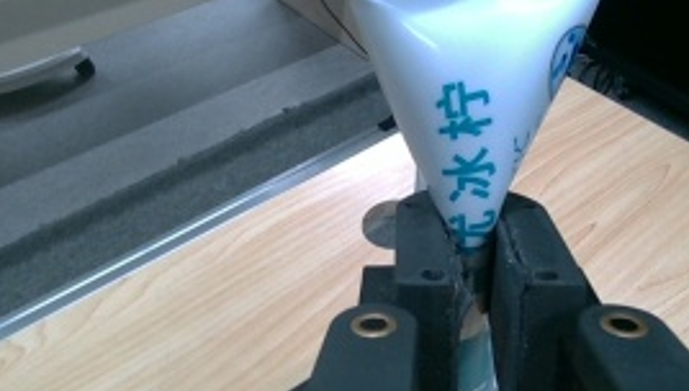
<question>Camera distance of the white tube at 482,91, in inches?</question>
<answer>The white tube at 482,91 sits 3.1 in from the camera.</answer>
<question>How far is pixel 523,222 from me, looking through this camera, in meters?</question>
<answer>Relative to the camera, pixel 523,222 sits at a depth of 0.090 m.</answer>
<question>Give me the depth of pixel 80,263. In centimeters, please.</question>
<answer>The camera sees pixel 80,263 at a depth of 124.4 cm.</answer>
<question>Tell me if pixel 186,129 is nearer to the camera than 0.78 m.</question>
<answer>No.</answer>
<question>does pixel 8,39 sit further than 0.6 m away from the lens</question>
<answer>Yes.</answer>
